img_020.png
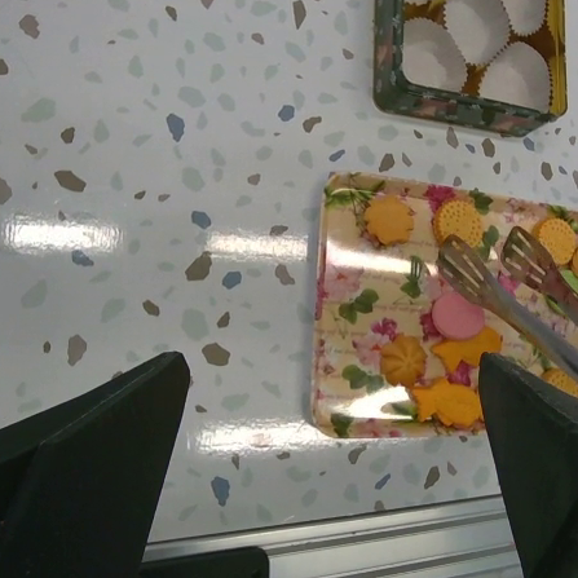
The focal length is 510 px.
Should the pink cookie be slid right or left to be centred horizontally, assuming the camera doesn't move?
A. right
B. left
B.
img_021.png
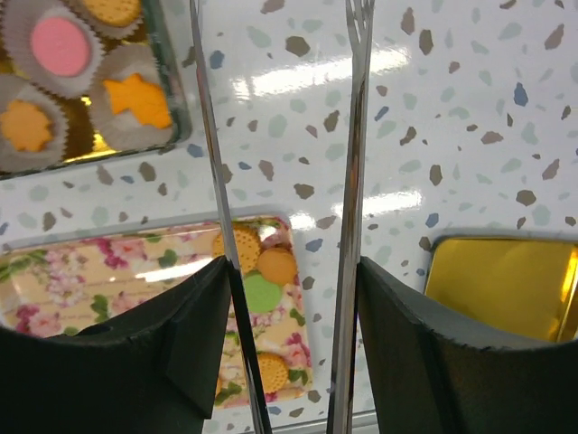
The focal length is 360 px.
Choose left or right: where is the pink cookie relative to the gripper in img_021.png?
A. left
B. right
A.
